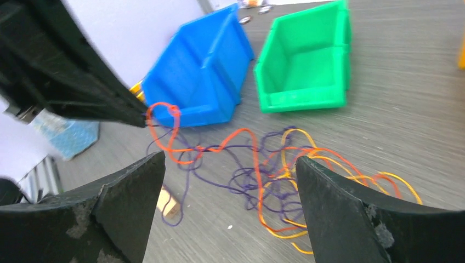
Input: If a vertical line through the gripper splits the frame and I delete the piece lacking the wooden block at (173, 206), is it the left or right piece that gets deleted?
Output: right
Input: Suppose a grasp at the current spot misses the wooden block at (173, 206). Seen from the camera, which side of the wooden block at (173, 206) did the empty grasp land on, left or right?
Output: right
